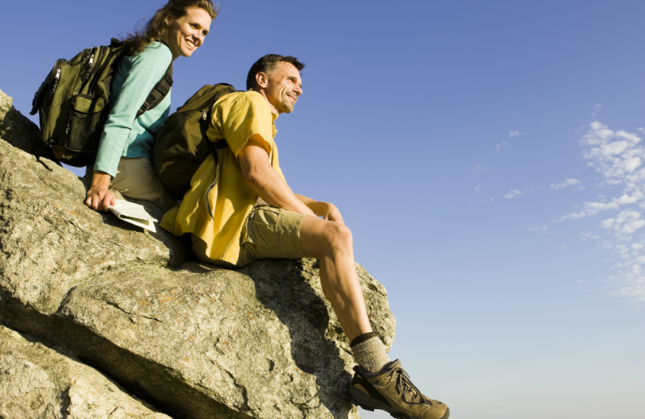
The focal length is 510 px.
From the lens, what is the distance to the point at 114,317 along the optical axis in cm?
352

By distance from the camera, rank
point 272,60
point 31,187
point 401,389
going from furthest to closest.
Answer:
1. point 272,60
2. point 31,187
3. point 401,389

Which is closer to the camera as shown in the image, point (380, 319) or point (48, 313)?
point (48, 313)

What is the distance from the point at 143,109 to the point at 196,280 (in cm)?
177

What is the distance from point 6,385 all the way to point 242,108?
2.62 m

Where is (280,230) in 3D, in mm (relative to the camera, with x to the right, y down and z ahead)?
(-329, 163, 4016)

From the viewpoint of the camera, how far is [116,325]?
11.5ft

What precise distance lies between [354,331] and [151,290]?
4.98ft

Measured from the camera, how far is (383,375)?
339cm

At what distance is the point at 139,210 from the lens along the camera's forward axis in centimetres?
418

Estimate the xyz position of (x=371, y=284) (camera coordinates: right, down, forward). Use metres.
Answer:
(0.43, 0.67, 4.48)

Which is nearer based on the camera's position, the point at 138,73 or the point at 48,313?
the point at 48,313

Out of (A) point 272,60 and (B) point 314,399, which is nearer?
(B) point 314,399

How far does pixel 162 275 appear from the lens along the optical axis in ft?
13.1

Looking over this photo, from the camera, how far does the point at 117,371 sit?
12.1ft

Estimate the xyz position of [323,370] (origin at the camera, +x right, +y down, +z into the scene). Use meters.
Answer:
(0.01, 1.21, 3.80)

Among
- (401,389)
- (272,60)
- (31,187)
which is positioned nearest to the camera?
(401,389)

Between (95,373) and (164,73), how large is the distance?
2.74 meters

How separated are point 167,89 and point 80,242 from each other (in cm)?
177

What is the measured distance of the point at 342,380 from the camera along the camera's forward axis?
379 cm

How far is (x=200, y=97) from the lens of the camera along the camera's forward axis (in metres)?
4.72

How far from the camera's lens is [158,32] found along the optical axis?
4.94 meters

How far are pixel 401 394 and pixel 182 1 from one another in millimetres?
4146
